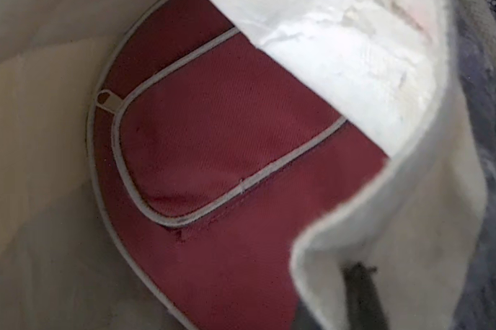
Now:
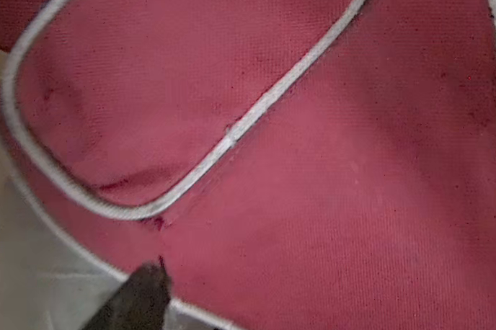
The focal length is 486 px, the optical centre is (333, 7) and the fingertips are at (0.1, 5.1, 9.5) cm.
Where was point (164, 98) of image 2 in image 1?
[208, 150]
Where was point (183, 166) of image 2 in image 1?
[206, 198]
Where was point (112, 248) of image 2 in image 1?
[146, 241]
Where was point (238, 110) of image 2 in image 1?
[251, 170]
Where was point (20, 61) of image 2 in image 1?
[129, 103]
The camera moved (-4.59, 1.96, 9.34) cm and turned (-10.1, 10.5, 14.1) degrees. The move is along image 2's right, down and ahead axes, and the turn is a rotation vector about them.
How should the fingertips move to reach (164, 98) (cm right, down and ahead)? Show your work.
Match in image 1: (208, 150)
Lens distortion: small, but non-square pixels can throw off triangulation
Estimated depth ≈ 18.1 cm
Right of the camera ≈ -6.3 cm
Down from the camera ≈ 3.1 cm
Offset = (right, down, depth) − fingertips = (-6.3, 3.1, 18.1) − (0.1, 5.1, 9.5) = (-6.4, -2.0, 8.6) cm
Between the fingers? no
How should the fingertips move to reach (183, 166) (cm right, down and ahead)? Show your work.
Match in image 1: (206, 198)
Lens distortion: small, but non-square pixels can throw off triangulation
Estimated depth ≈ 17.9 cm
Right of the camera ≈ -5.5 cm
Down from the camera ≈ 5.5 cm
Offset = (right, down, depth) − fingertips = (-5.5, 5.5, 17.9) − (0.1, 5.1, 9.5) = (-5.6, 0.4, 8.4) cm
Between the fingers? no
